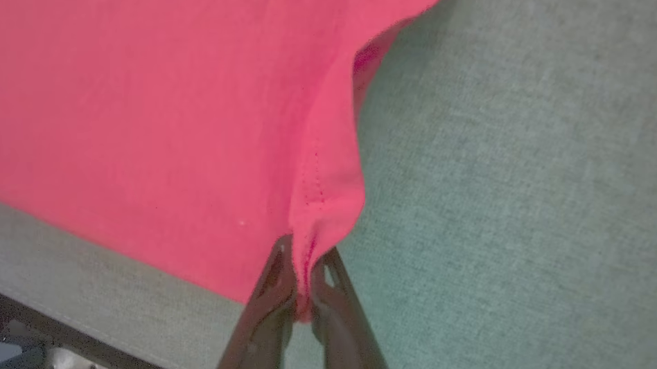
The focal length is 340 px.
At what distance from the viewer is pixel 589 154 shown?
13.4cm

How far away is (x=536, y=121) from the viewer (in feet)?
0.445

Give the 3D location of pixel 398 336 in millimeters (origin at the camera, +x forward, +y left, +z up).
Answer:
(146, -30, -66)

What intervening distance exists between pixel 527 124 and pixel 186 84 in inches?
5.42

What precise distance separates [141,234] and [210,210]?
1.56 inches

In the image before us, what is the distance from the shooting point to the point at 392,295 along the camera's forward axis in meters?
0.145

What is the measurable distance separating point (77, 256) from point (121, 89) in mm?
90

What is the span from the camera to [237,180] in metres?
0.145

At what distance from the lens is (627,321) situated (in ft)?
0.441

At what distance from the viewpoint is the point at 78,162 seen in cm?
15.7

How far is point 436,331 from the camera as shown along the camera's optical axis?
0.144 metres

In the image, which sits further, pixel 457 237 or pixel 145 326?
pixel 145 326

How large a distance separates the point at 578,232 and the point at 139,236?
18.8 cm

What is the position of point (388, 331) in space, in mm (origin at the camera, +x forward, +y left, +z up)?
(146, -26, -64)

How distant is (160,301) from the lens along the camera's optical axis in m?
0.160

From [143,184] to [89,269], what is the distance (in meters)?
0.060

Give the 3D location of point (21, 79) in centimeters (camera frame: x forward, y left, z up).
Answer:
(15.6, 15.0, 5.2)

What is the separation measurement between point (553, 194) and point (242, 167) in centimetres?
12.2

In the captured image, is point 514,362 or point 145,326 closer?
point 514,362

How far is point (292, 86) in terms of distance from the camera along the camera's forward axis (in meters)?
0.139
